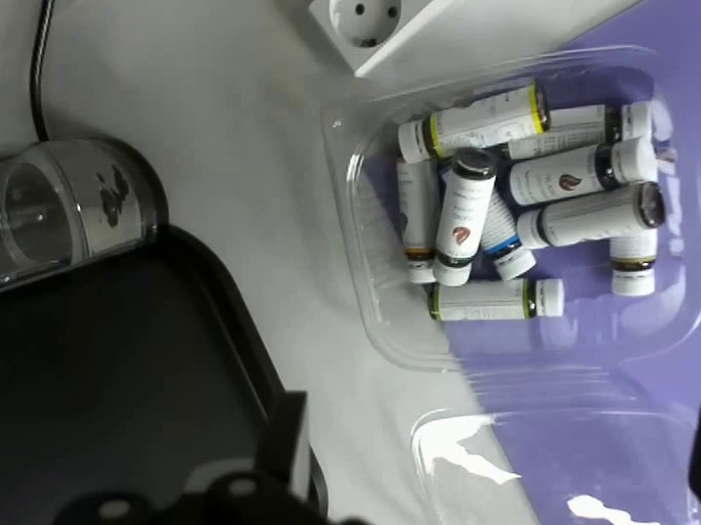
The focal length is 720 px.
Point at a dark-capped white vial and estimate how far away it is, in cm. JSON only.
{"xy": [607, 215], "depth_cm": 36.6}
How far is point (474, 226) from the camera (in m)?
0.391
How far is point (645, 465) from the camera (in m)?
0.448
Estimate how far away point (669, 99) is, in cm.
38.1
